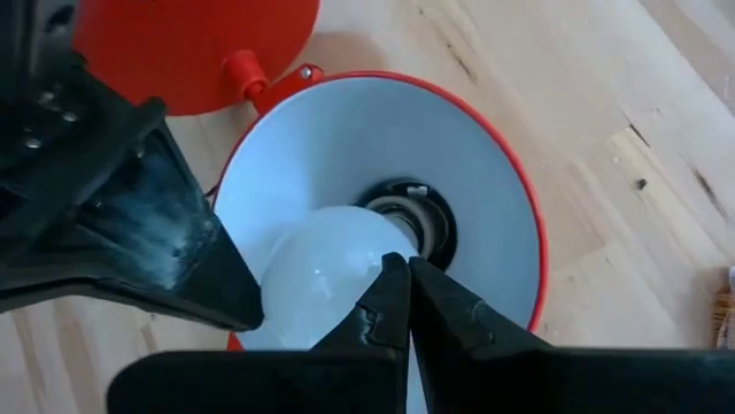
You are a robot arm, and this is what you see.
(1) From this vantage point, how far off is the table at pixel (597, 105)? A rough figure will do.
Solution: 23 cm
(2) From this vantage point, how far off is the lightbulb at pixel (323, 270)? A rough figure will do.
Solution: 13 cm
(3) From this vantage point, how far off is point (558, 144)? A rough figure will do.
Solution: 24 cm
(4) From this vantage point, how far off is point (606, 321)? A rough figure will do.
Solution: 22 cm
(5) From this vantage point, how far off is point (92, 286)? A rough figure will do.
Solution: 11 cm
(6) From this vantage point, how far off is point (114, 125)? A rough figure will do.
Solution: 9 cm
